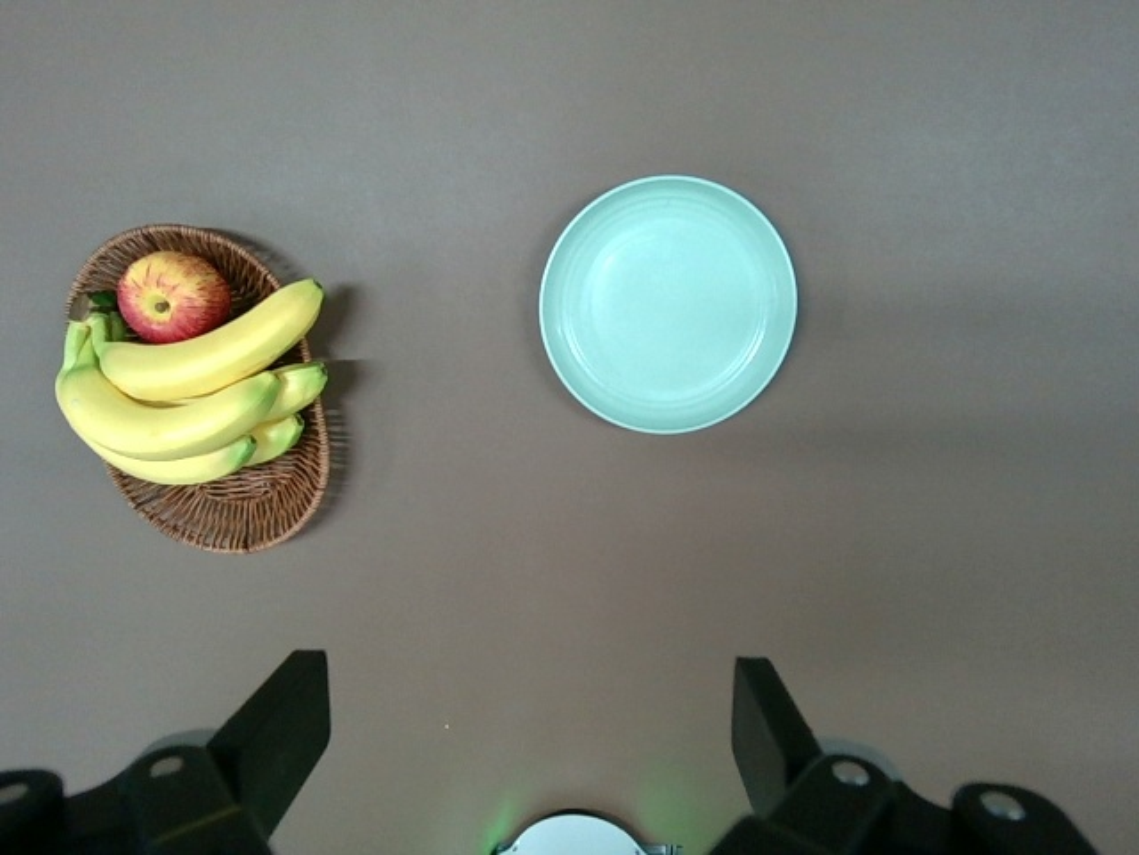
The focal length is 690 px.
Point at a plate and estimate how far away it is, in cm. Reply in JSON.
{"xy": [666, 303], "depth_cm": 55.4}
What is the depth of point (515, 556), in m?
0.627
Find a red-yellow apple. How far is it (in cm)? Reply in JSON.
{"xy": [171, 294], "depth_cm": 50.7}
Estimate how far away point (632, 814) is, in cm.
69.8
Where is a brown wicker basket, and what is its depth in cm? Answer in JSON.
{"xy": [246, 512], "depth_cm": 61.6}
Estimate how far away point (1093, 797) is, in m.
0.658
